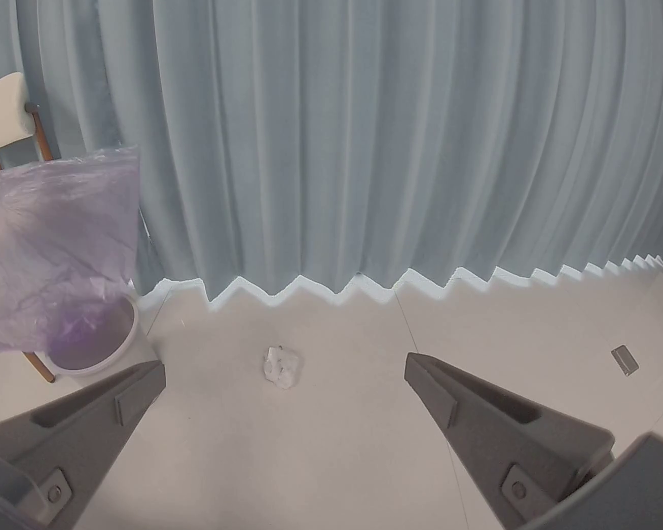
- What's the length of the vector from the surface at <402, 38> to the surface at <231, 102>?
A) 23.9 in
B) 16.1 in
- B) 16.1 in
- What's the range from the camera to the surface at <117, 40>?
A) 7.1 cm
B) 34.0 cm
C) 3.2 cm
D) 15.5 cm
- B) 34.0 cm
